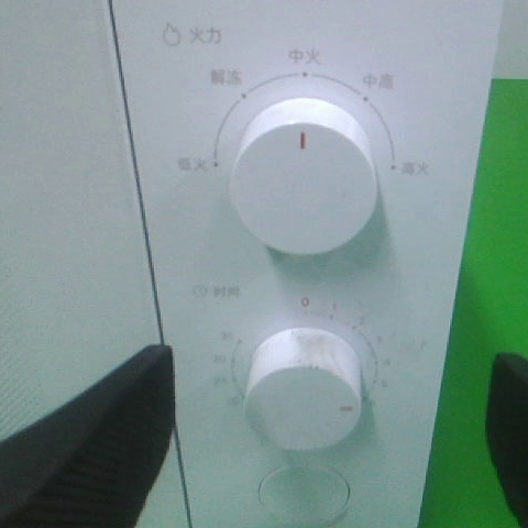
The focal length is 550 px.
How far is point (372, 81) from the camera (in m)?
0.141
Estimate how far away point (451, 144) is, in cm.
14.9
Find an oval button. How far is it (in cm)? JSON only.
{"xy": [304, 498], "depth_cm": 21.7}
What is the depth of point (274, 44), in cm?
13.6
